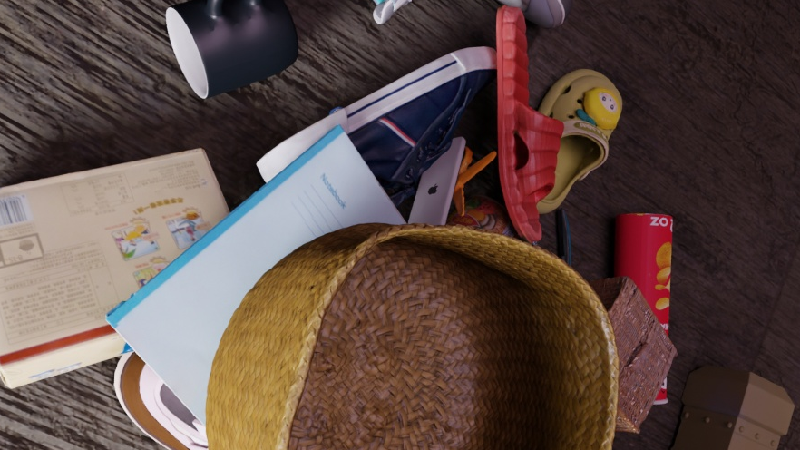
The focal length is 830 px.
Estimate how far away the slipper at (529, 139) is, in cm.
86.5
